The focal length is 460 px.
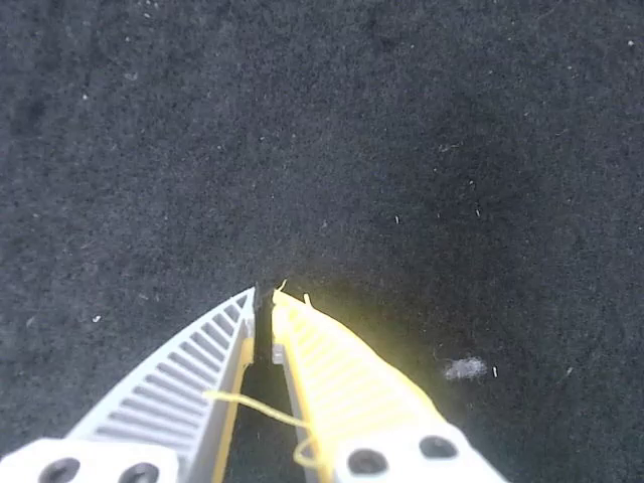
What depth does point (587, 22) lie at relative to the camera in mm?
162

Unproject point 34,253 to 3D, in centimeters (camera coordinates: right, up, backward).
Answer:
(-7.5, -0.5, -12.5)

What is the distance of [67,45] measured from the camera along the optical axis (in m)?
0.130

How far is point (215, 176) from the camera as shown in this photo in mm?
135

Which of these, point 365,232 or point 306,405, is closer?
point 306,405

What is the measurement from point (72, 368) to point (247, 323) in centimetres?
5.3

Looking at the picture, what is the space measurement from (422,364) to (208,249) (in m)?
0.075

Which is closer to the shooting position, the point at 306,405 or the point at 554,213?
the point at 306,405

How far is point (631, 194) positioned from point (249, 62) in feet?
0.454

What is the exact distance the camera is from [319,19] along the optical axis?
0.144 metres

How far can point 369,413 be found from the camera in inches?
3.26

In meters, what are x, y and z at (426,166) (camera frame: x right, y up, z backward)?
(0.037, 0.022, -0.147)

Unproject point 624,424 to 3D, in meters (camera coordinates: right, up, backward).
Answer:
(0.107, -0.064, -0.154)

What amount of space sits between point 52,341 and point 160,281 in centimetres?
3.2

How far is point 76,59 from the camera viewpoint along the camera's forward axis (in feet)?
0.426

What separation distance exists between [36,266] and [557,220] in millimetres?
161

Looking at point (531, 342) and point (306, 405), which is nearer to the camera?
point (306, 405)

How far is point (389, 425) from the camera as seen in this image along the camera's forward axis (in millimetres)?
79

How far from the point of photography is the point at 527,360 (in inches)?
5.89

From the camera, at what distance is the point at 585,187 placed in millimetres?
157

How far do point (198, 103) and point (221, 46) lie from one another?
0.019m
